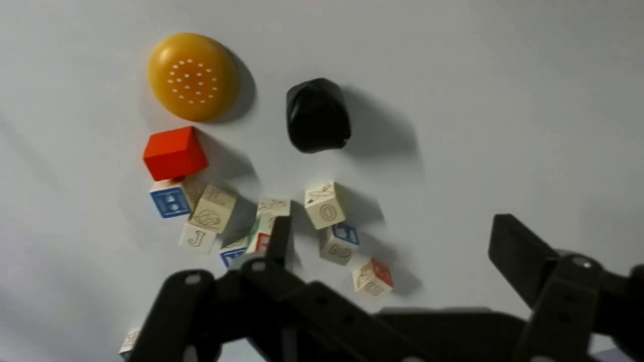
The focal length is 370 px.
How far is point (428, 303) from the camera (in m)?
0.463
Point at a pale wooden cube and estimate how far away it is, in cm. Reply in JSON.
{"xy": [211, 216], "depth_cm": 33.8}
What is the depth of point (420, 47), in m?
0.303
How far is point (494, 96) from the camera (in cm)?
32.7
